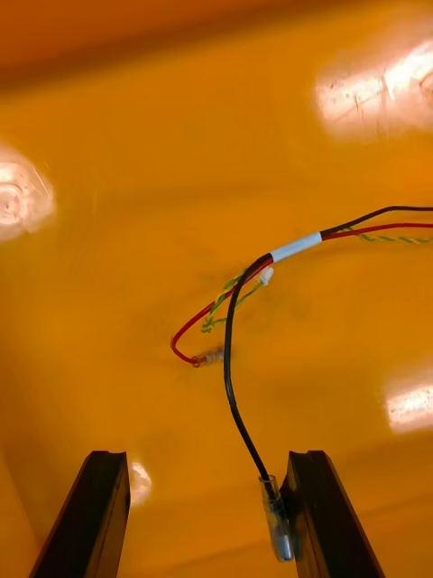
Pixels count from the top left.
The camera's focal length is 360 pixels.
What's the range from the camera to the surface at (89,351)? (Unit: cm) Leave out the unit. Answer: 17.5
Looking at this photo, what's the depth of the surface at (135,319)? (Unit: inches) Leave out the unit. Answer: 6.8
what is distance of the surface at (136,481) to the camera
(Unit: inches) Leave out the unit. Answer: 7.4
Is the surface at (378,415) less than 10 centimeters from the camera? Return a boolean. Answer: false
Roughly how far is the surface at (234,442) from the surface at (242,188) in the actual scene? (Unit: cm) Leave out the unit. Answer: 12.9
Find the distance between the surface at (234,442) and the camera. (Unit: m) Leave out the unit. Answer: 0.187
